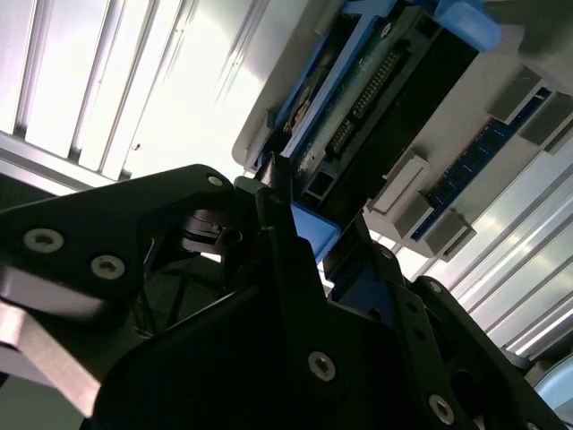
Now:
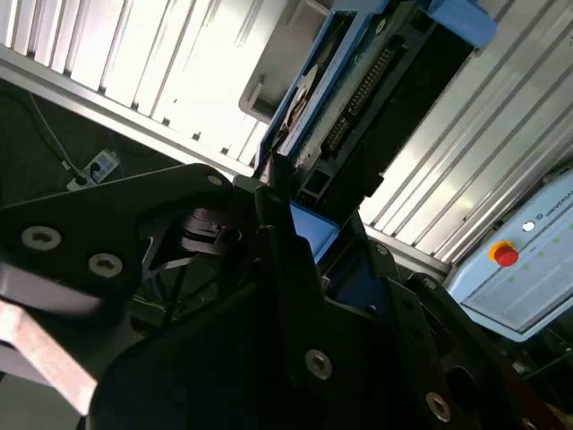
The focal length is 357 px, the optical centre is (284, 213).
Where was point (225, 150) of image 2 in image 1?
hidden
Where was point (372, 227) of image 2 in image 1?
hidden
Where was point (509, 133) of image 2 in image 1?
out of view
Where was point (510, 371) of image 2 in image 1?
on the gripper
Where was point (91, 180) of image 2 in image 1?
hidden
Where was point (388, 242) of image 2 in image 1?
hidden
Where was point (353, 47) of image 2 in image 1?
moved
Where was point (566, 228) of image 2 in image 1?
out of view
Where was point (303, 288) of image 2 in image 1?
on the gripper
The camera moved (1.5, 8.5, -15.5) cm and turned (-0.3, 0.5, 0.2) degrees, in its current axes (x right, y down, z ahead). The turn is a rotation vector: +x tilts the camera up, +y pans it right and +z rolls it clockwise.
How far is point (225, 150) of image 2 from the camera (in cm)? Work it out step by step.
Same point in image 1: hidden, so can't triangulate
Estimated depth: about 46.7 cm
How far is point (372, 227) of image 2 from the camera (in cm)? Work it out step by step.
Same point in image 1: hidden, so can't triangulate
Estimated depth: about 53.2 cm
